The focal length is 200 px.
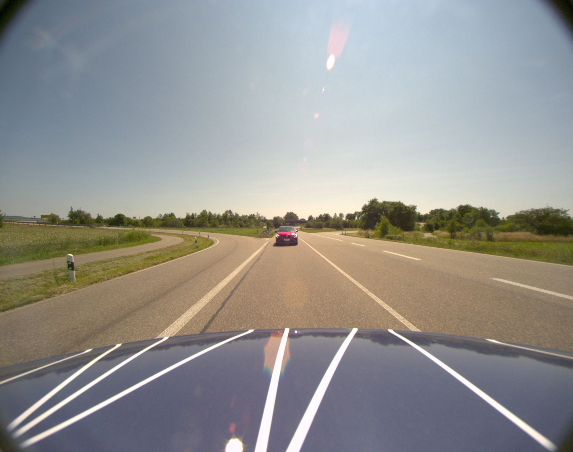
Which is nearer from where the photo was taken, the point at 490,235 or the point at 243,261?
the point at 243,261

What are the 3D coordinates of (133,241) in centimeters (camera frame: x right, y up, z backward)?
(-1557, -137, -2028)

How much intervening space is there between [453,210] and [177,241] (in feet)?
304

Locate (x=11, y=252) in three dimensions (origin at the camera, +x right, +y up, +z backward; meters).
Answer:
(-14.64, -1.30, -10.66)

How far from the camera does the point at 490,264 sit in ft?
24.8

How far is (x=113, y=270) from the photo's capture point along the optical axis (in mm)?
9507

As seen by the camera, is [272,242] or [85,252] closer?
[85,252]

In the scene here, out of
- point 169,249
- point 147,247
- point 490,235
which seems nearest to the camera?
point 169,249

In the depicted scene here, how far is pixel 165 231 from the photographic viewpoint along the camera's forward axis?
50.4 metres

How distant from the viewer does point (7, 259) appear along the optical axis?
1039 cm

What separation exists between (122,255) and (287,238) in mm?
11803

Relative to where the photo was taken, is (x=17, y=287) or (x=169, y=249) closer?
(x=17, y=287)

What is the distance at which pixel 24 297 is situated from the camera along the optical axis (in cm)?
596

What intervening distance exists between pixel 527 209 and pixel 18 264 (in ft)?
237

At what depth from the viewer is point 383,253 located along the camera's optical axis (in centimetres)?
1121

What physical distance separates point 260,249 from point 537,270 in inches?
519

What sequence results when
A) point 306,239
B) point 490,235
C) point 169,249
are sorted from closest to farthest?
point 169,249 → point 306,239 → point 490,235

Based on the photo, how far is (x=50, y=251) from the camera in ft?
40.6

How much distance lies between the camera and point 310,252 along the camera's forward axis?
1202 cm

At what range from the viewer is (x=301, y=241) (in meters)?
20.8

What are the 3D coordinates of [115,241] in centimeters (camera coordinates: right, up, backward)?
(-1508, -119, -1765)

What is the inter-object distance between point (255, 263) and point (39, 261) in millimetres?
11419

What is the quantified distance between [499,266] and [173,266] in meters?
13.2
